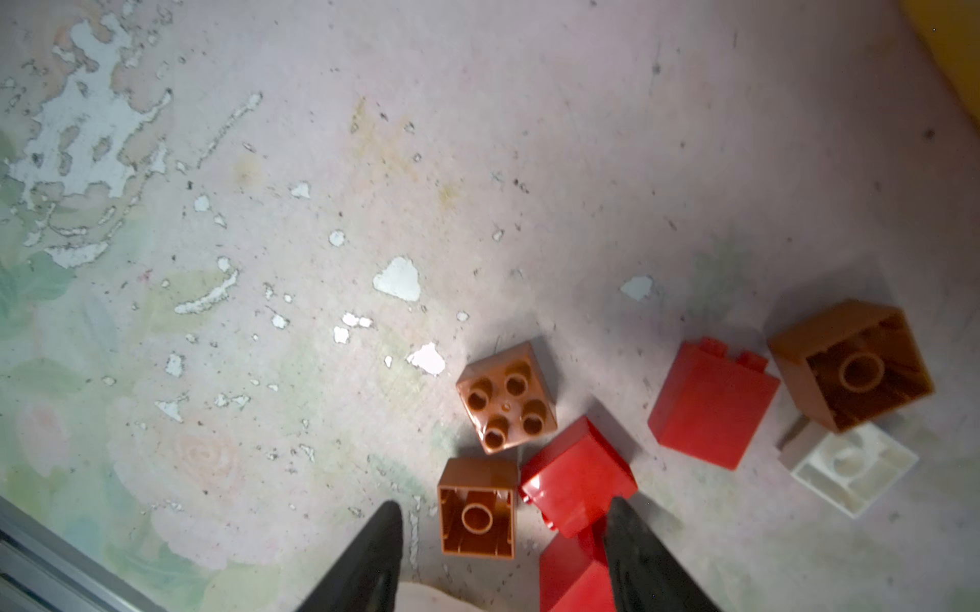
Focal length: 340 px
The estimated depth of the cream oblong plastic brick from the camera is 13.5 cm.
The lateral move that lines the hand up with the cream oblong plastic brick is 13.8 cm to the right.
